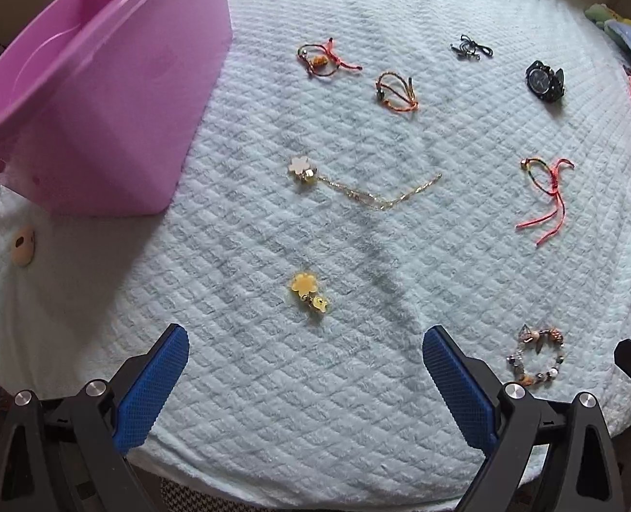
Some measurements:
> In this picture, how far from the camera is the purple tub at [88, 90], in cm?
It's roughly 10.5 centimeters from the lens.
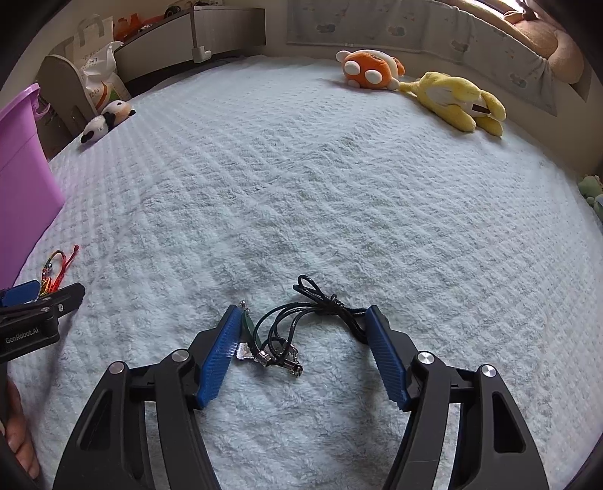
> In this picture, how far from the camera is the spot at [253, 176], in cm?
It's roughly 18.0 centimeters from the lens.
